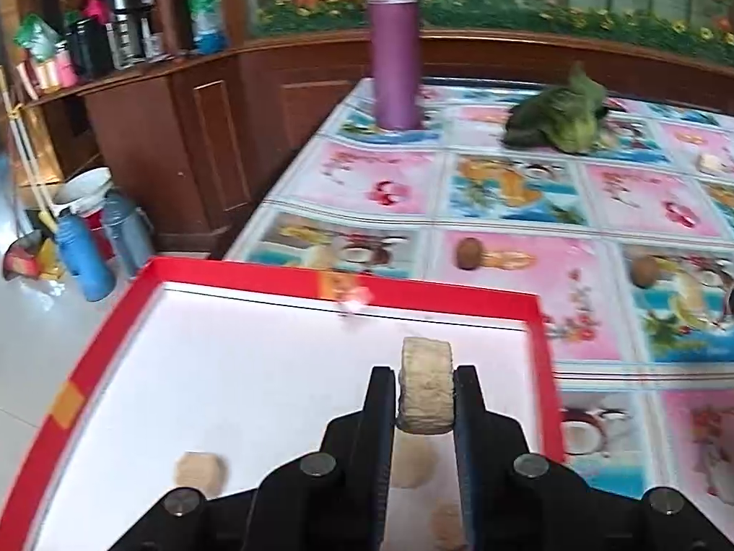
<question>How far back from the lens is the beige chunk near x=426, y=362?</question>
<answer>12 cm</answer>
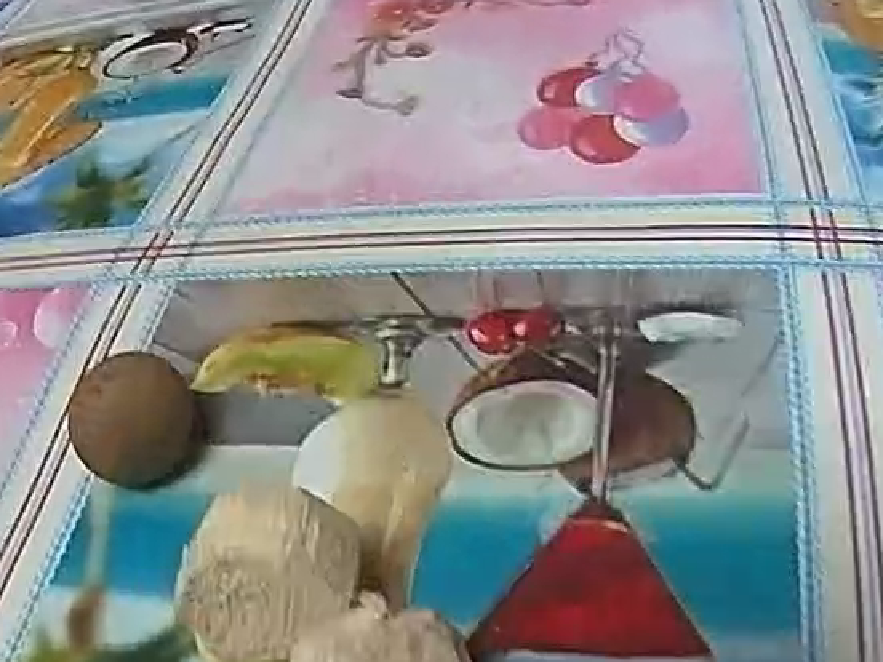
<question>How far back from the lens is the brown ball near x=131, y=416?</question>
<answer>16 cm</answer>
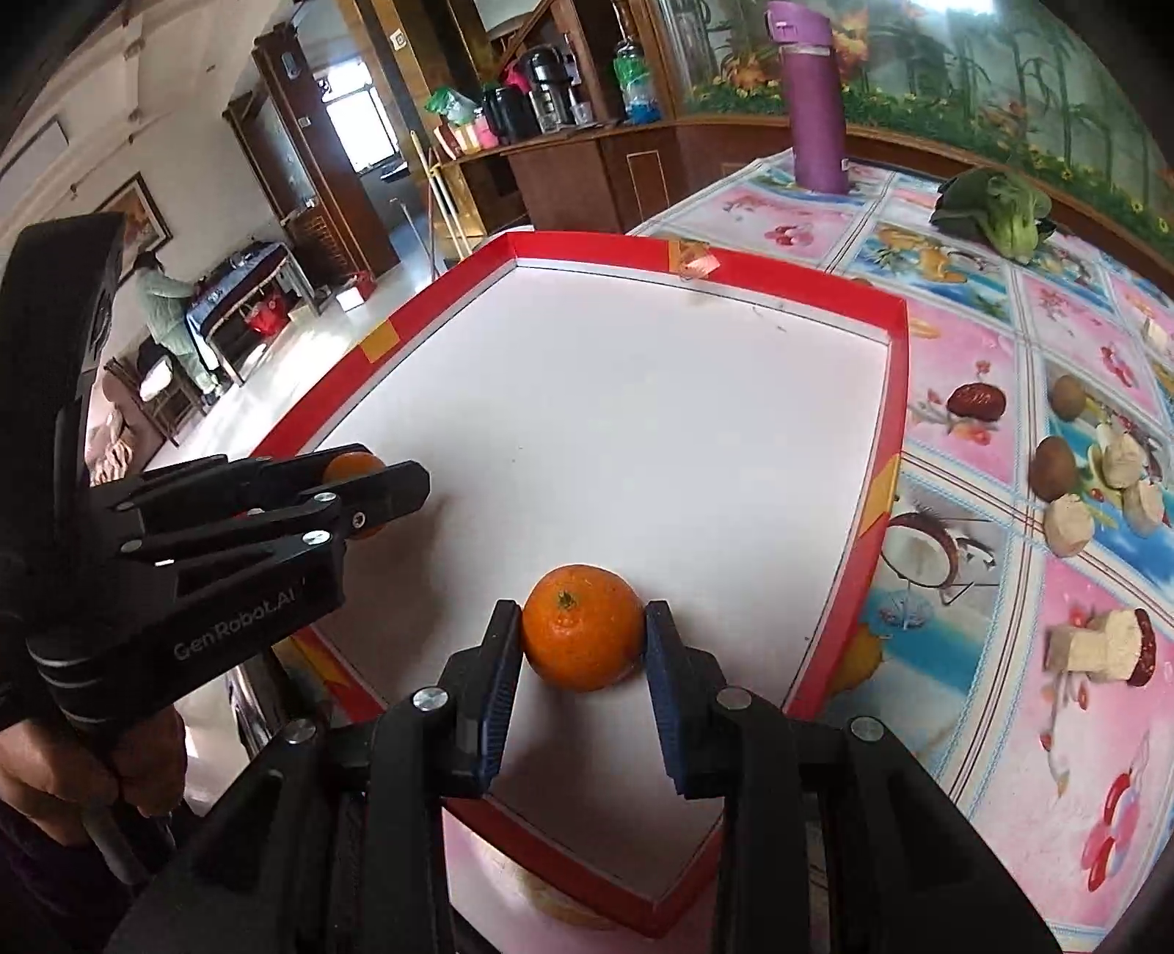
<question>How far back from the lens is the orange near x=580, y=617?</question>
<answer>10 cm</answer>
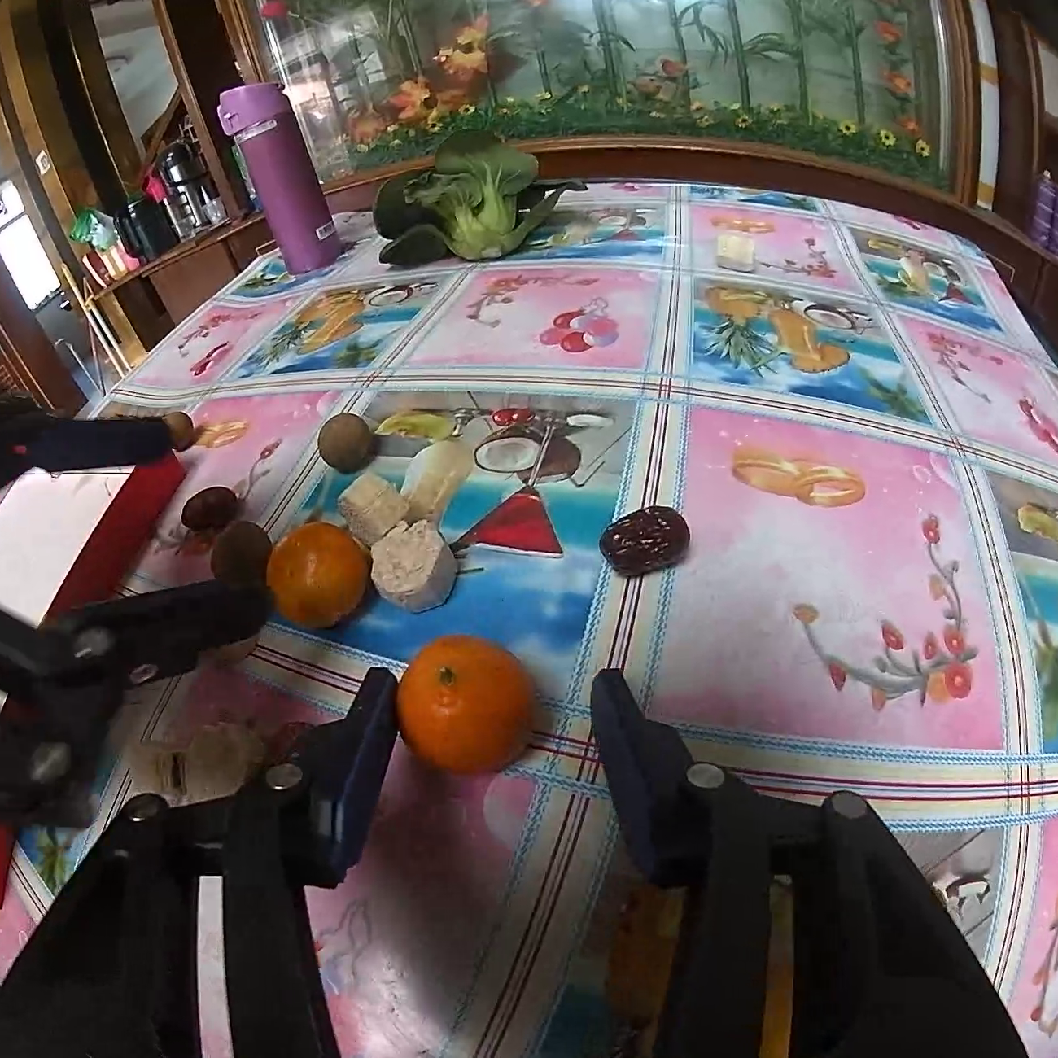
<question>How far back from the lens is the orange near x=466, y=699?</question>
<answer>10 cm</answer>
